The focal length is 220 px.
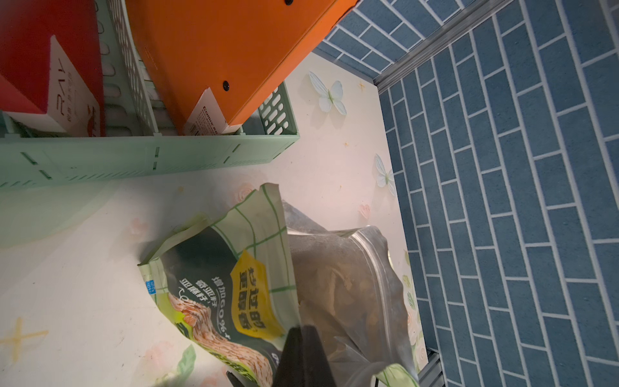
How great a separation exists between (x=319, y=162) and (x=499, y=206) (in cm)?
39.6

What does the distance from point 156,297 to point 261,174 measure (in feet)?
0.653

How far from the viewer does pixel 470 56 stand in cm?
48.5

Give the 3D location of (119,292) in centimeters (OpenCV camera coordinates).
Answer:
(-18.9, 8.3, 22.2)

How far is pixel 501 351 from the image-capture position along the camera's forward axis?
1.544 feet

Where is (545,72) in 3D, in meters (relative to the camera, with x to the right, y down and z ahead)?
(0.446, -0.231, 0.400)

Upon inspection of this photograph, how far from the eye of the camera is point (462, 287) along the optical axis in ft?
1.714

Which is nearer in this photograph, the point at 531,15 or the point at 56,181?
the point at 56,181

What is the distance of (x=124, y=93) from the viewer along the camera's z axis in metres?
0.249

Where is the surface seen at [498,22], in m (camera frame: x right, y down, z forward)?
(0.402, -0.353, 0.445)

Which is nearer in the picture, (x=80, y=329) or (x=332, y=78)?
(x=80, y=329)

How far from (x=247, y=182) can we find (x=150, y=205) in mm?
124

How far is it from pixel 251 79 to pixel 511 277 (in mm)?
600

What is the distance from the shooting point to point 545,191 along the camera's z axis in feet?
1.332

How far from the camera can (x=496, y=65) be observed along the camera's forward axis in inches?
17.74

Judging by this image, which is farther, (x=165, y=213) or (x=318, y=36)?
(x=165, y=213)

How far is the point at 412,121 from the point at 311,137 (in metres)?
0.339

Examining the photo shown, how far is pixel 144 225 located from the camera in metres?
0.243

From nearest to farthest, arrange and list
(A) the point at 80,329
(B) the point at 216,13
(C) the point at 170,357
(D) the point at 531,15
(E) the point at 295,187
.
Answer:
(B) the point at 216,13 → (A) the point at 80,329 → (C) the point at 170,357 → (E) the point at 295,187 → (D) the point at 531,15

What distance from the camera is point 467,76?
1.611 ft

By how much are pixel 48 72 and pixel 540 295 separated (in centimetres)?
73.3

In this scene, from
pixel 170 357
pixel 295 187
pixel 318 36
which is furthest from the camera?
pixel 295 187

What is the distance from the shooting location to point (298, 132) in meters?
0.286
